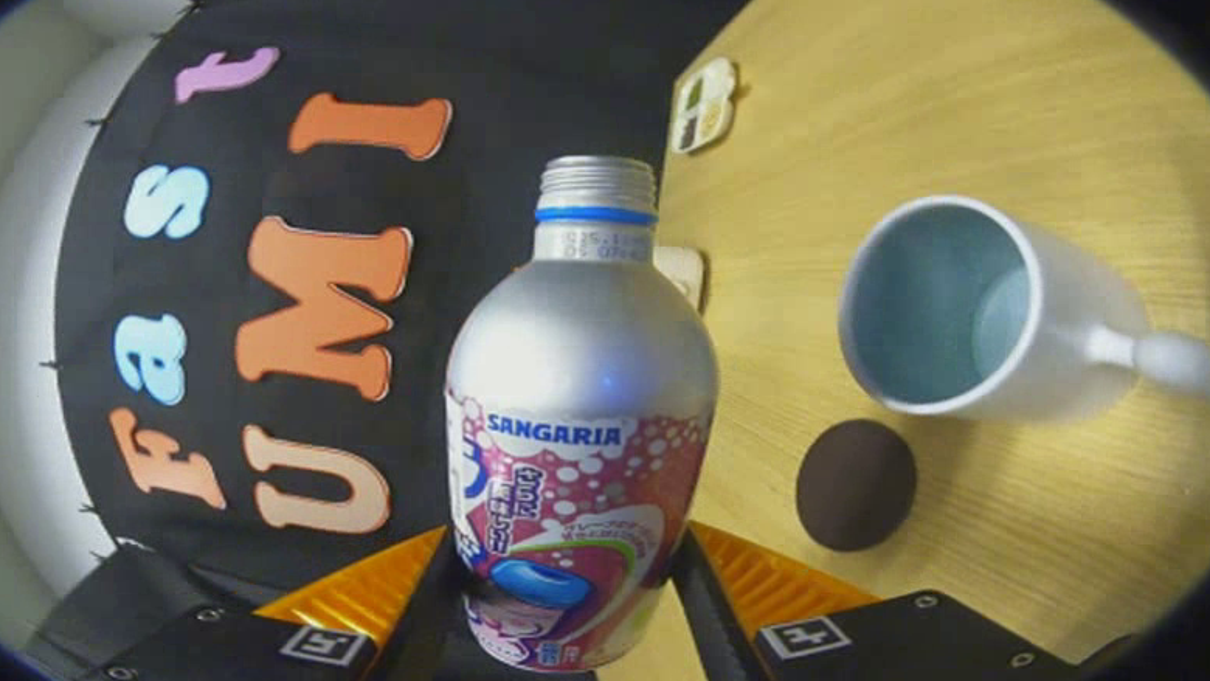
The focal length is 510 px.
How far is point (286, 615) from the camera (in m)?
0.085
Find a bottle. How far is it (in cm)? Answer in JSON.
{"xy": [579, 369], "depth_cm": 9.5}
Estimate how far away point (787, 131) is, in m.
0.288
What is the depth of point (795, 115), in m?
0.276
